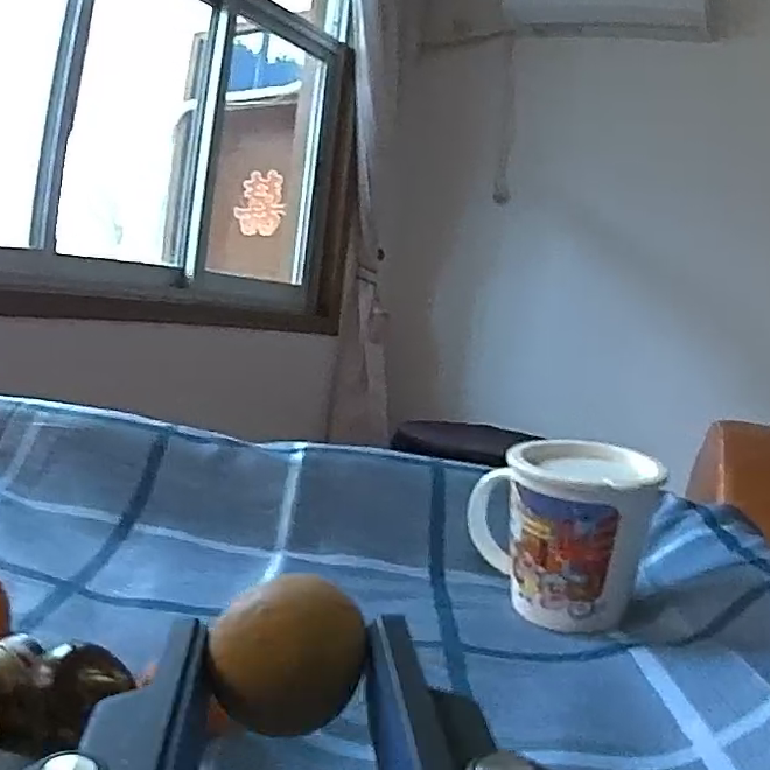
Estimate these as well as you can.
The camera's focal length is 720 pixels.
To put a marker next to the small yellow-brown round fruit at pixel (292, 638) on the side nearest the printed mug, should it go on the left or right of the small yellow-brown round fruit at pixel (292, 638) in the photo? Right.
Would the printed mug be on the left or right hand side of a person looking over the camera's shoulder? Right.
